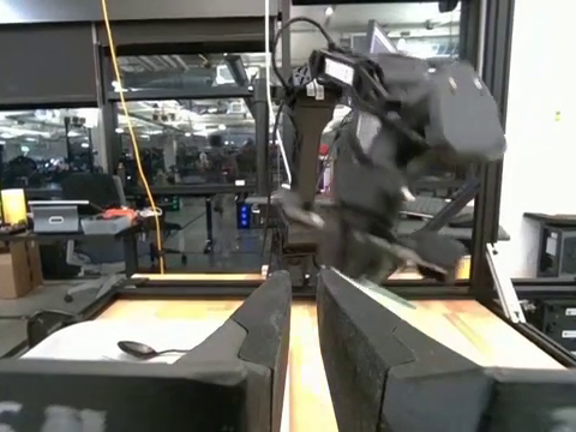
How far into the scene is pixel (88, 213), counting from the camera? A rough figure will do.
1.9 meters
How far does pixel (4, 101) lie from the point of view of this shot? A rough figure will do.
2.9 meters
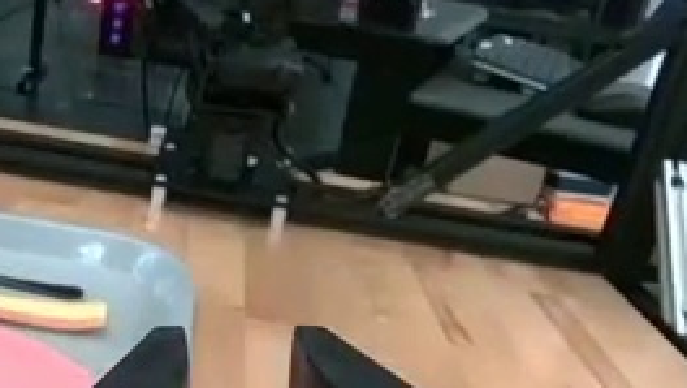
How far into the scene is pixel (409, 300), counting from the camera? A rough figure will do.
0.7 meters
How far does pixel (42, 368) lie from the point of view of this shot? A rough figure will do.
0.4 meters
